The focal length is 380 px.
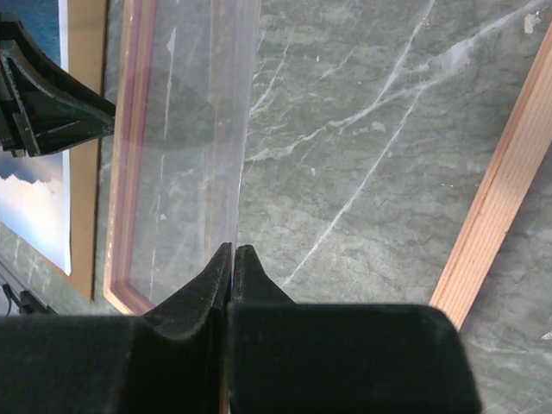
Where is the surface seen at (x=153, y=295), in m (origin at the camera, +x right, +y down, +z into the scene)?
(-0.136, 0.098, 0.405)

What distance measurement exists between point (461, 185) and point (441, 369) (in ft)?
0.674

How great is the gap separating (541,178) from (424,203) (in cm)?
5.7

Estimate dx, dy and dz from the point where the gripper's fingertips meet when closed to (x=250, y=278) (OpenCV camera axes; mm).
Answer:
(8, 1, -47)

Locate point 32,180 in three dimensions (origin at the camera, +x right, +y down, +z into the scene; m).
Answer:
(-0.366, -0.039, 0.536)

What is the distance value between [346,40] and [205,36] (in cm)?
12.6

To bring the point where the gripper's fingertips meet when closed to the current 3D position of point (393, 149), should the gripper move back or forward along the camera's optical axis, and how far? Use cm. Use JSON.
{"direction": "forward", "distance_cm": 8.4}

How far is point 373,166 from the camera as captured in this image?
0.791 feet

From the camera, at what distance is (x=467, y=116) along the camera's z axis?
0.680 feet

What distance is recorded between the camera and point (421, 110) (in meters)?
0.220

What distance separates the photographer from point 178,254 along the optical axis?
1.207 ft

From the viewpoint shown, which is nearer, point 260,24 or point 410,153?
point 410,153

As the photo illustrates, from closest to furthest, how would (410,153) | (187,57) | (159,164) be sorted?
1. (410,153)
2. (187,57)
3. (159,164)

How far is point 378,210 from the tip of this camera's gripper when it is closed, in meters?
0.126

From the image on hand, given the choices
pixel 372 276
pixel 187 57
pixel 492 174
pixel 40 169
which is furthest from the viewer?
pixel 40 169

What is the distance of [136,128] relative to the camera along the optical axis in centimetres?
36.6

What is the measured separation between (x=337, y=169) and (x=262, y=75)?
3.59 inches

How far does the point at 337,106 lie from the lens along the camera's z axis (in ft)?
0.814

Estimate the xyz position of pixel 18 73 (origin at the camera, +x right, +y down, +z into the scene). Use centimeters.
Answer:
(-20.3, -10.5, 28.0)

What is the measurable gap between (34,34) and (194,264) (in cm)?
37.6

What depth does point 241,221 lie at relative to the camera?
0.312 metres

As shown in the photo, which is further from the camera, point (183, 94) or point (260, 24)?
point (183, 94)

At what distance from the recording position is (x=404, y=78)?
0.222 metres

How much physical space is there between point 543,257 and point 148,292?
35.6 cm

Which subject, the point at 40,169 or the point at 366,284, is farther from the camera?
the point at 40,169

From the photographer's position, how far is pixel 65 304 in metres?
0.545

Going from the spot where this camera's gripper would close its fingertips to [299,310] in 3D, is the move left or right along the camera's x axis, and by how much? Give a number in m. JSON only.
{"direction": "right", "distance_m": 0.017}
